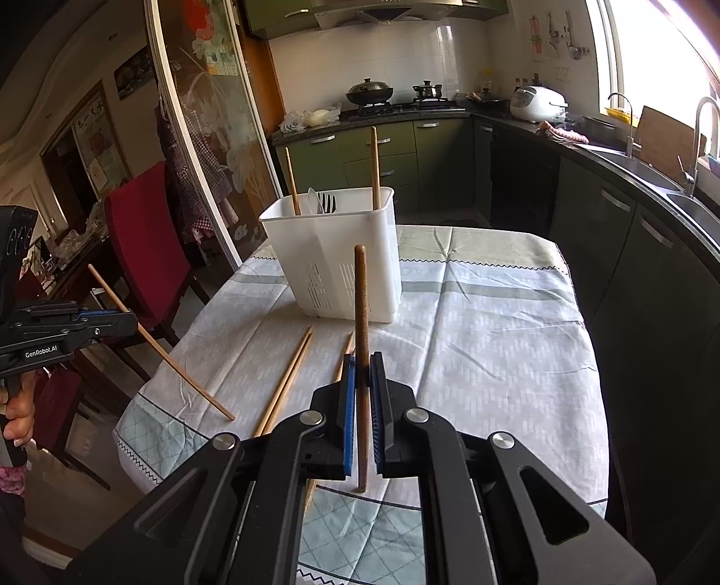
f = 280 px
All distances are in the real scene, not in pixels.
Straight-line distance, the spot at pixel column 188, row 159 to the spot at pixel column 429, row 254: 85 cm.
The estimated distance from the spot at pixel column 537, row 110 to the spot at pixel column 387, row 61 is 124 cm.
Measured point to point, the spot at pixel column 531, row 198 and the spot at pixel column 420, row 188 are 87 cm apart.
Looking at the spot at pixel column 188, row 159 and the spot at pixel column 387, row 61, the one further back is the spot at pixel column 387, row 61.
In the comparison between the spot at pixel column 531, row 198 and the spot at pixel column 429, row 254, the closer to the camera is the spot at pixel column 429, row 254.
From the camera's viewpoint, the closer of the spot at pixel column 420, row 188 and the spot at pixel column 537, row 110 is the spot at pixel column 537, row 110.
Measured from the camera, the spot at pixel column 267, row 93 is 150 cm away.
